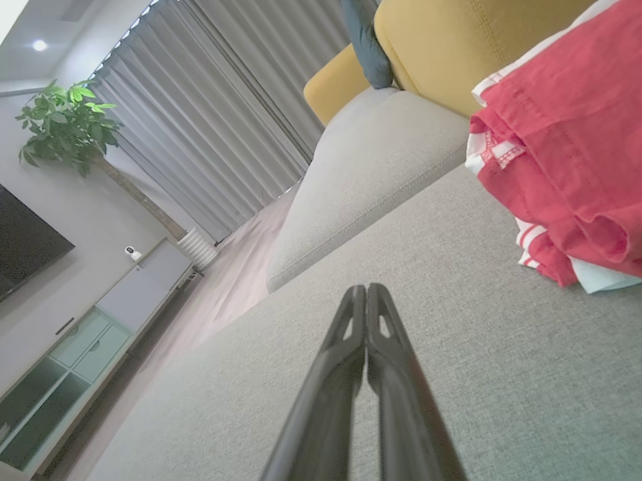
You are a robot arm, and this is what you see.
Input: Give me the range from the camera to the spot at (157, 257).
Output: Depth: 303.6 cm.
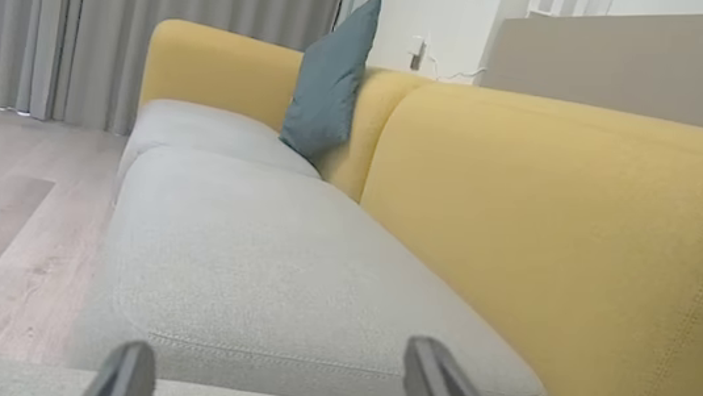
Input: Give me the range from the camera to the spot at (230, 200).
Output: Depth: 113.0 cm.
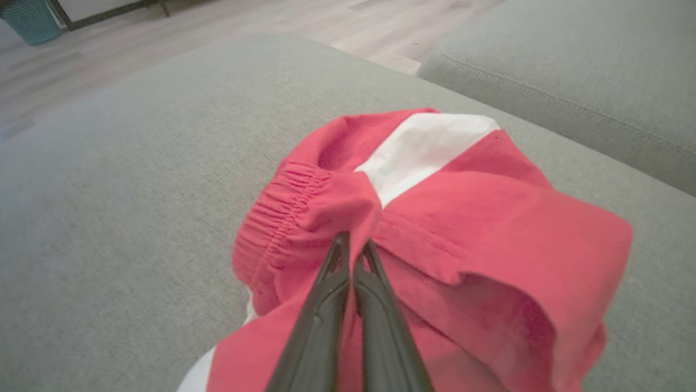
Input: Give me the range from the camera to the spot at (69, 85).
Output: Depth: 115.4 cm.
